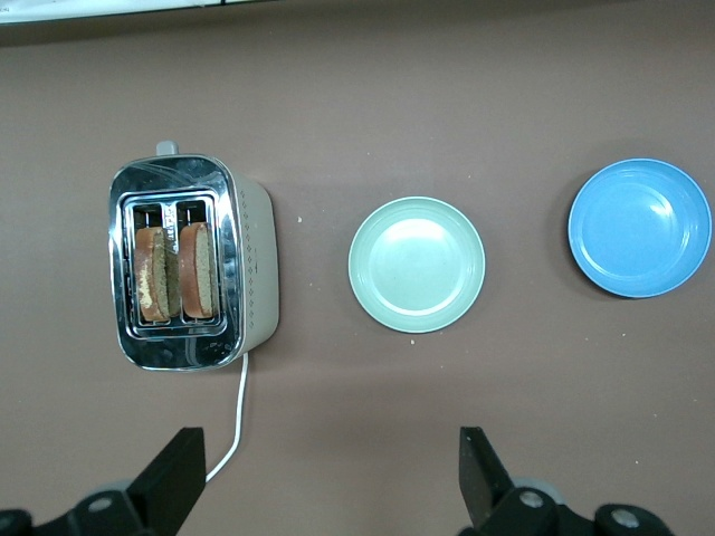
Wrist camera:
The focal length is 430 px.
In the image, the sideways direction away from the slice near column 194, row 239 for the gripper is right.
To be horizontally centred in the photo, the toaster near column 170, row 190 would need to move right.
